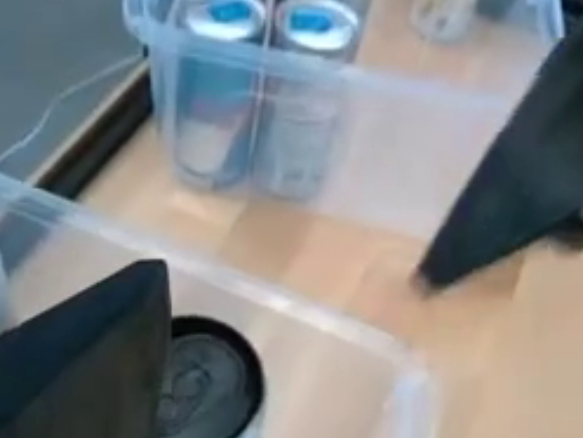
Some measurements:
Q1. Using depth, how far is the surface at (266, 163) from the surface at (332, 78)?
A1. Best guess: 0.103 m.

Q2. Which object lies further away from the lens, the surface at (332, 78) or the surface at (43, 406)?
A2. I think the surface at (332, 78).

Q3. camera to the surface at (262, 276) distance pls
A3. 0.507 m from the camera.

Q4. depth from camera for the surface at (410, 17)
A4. Roughly 0.579 m.

